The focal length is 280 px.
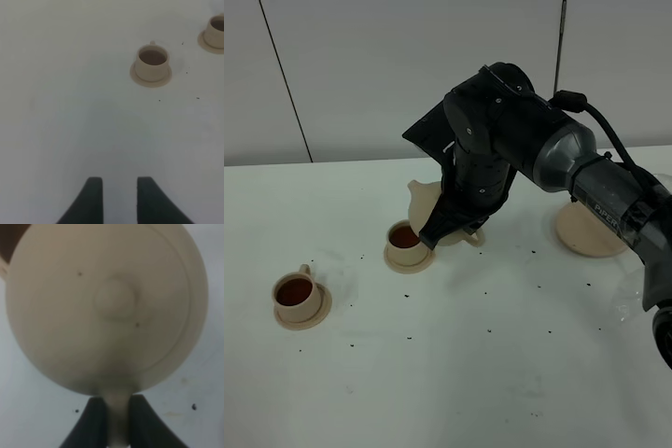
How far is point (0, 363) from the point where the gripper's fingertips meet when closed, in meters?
0.11

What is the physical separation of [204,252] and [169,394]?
0.380 ft

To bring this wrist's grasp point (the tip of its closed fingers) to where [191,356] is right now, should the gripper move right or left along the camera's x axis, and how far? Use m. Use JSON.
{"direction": "right", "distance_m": 0.065}

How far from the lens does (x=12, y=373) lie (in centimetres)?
20.4

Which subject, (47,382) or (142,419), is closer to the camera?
(142,419)

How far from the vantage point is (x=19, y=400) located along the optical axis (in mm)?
206

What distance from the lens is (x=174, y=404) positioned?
235mm

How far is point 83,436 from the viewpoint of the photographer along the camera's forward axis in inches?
3.37

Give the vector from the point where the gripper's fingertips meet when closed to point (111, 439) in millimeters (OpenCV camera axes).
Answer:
(1, 9, -13)

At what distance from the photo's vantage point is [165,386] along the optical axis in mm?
232

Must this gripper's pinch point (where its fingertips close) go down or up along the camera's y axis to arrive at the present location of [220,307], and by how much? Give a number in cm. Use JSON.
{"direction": "up", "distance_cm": 5.4}

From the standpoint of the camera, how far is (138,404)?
0.11 metres

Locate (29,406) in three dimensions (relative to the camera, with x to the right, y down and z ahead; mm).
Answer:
(-60, 52, 208)

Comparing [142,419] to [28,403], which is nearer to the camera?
[142,419]

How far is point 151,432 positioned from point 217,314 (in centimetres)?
17.1

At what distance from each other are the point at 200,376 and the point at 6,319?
0.522 feet

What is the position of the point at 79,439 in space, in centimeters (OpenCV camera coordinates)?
(-1.0, 3.1, 8.4)

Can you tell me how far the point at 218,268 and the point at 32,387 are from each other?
171mm

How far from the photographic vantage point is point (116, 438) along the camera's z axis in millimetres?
107

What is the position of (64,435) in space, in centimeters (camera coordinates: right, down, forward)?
(-3.6, 7.6, 21.6)

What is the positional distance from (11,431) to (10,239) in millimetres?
133

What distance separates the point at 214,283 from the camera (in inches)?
9.10

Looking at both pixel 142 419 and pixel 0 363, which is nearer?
pixel 142 419

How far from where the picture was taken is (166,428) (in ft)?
0.29
